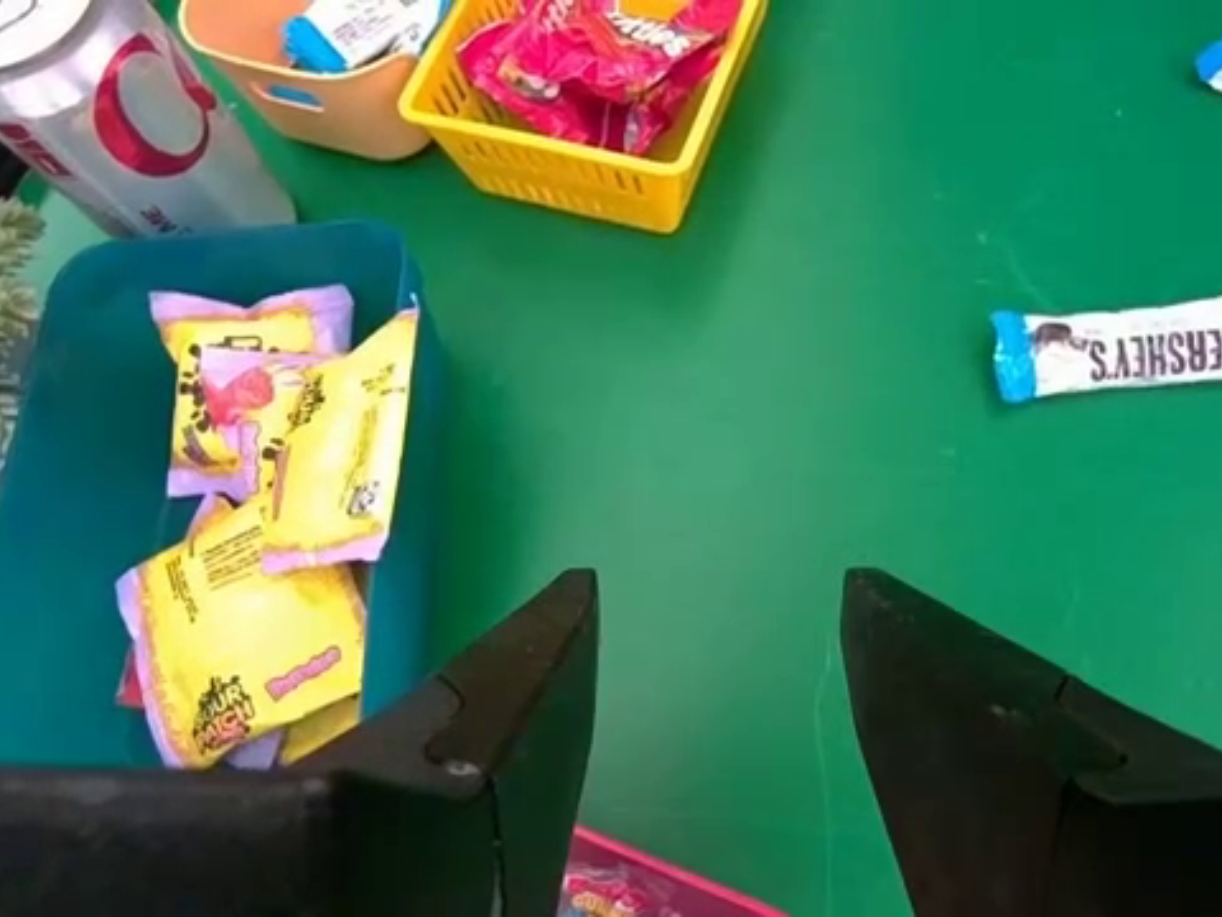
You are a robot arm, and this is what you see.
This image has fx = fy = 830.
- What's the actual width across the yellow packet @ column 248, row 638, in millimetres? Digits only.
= 78
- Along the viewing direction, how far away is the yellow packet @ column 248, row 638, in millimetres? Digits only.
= 264
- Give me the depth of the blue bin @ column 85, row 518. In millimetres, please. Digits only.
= 282
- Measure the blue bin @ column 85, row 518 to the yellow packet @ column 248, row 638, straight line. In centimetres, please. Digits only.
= 7.7
